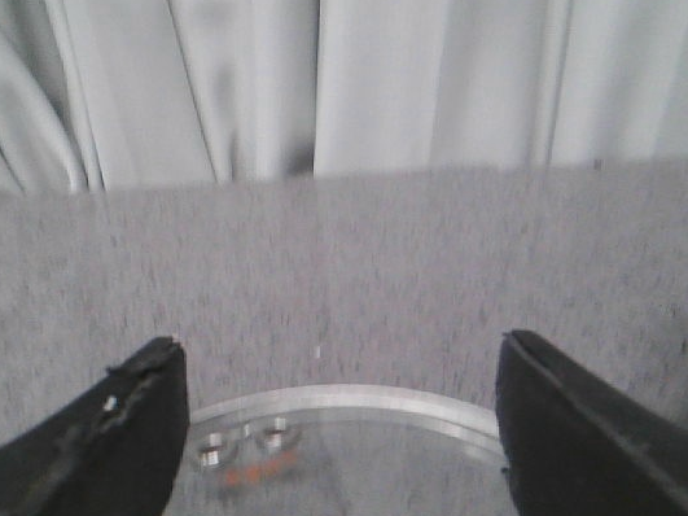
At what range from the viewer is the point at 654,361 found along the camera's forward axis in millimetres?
295

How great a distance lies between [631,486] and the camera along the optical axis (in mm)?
74

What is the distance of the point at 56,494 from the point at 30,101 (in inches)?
16.39

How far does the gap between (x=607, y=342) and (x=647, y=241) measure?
11.7 centimetres

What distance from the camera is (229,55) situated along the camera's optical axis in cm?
43.4

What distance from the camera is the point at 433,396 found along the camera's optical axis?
27.4 centimetres

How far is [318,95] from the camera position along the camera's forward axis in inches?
17.57

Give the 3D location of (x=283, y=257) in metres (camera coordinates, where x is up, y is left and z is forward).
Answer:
(0.000, 0.036, 0.377)

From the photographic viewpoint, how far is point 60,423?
0.08 metres

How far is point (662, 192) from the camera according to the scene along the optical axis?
456 millimetres

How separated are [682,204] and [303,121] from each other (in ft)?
0.88

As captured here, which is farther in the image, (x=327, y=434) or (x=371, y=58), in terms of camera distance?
(x=371, y=58)

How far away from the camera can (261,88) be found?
17.16 inches

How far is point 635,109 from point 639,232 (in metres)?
0.12

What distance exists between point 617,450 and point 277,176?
0.42 metres

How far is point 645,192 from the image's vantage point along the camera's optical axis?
0.46m

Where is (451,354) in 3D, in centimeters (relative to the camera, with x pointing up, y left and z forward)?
(-4.4, -5.0, 29.8)

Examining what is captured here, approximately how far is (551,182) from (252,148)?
0.730 feet

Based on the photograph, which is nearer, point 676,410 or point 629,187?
point 676,410

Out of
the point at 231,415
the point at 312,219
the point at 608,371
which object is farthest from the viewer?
the point at 312,219

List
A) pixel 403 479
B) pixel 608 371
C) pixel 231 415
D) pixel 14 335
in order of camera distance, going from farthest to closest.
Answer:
pixel 14 335
pixel 608 371
pixel 231 415
pixel 403 479

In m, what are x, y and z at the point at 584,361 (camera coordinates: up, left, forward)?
(-0.046, -0.109, 0.294)

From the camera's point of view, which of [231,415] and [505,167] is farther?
[505,167]
